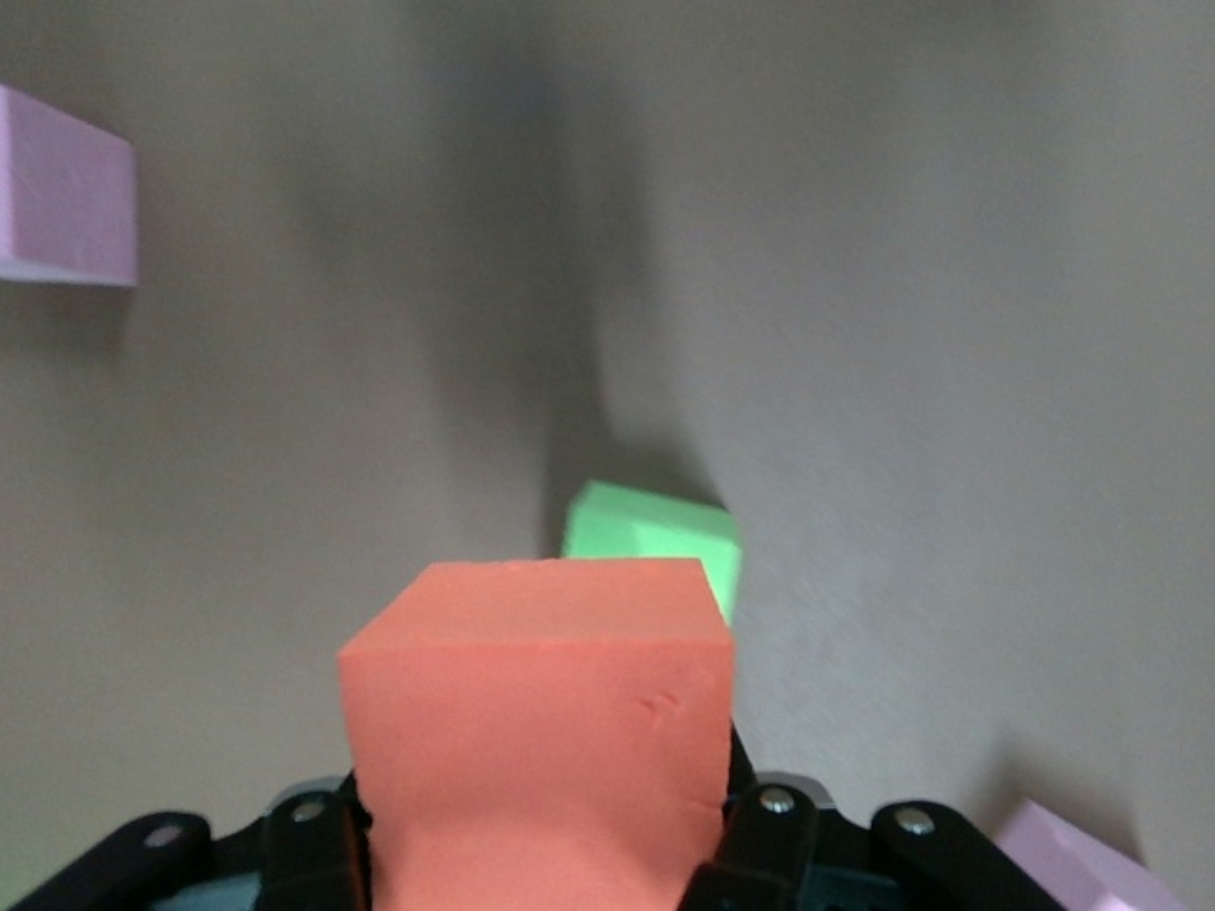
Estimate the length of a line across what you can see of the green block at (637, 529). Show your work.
Physical size ~ 6.1 cm
Endpoints: (572, 504), (738, 570)
Size in the image = sqrt((738 - 572)**2 + (570 - 504)**2) = 179 px
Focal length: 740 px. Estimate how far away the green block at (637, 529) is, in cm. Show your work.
Distance = focal length * physical size / size in the image = 740 * 6.1 / 179 = 25.2 cm
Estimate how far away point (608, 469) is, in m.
0.31
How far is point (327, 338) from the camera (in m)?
0.31
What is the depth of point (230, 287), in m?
0.32
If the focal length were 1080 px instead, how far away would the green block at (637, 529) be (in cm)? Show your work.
Distance = focal length * physical size / size in the image = 1080 * 6.1 / 179 = 36.8 cm
